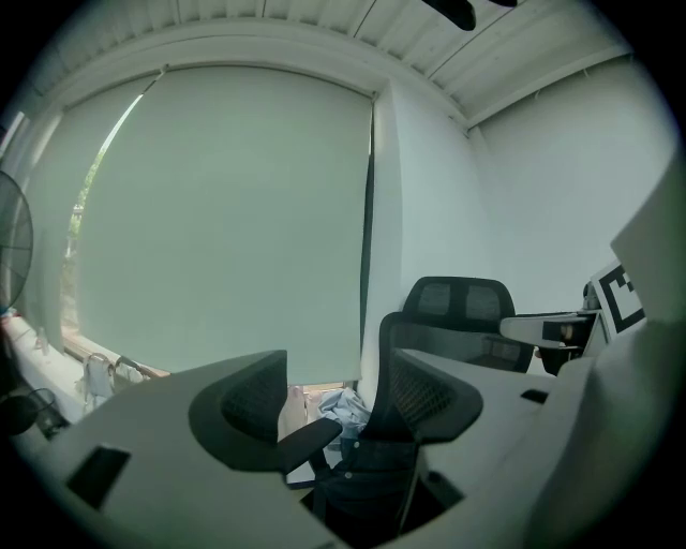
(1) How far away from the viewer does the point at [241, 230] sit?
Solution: about 61.6 cm
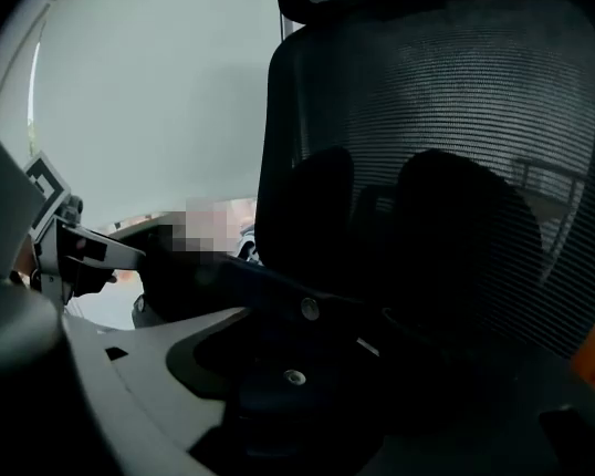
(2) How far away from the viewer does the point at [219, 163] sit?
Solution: about 51.4 cm
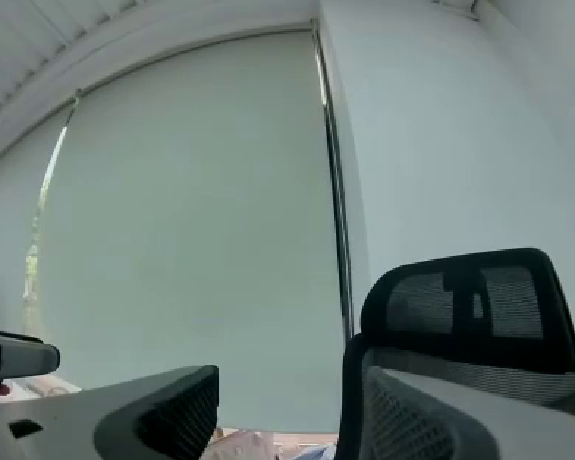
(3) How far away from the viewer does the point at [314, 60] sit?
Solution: about 106.4 cm
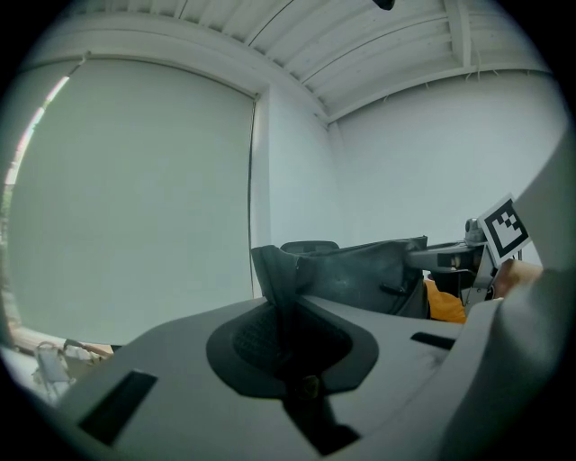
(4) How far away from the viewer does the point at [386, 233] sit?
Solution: about 129.1 cm
